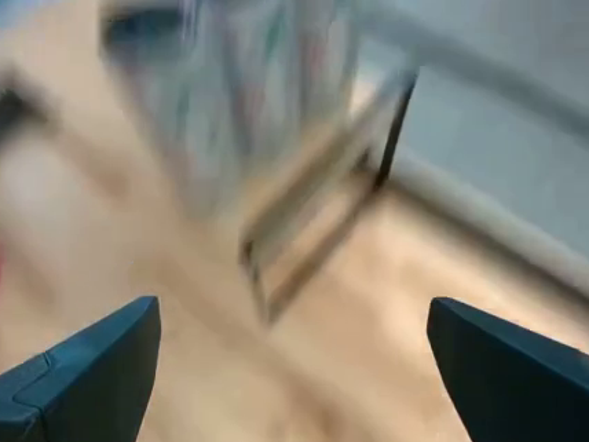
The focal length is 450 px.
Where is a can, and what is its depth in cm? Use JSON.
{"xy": [163, 48], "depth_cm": 22.1}
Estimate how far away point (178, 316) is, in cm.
48.0
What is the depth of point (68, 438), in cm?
6.5
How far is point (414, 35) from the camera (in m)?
1.80
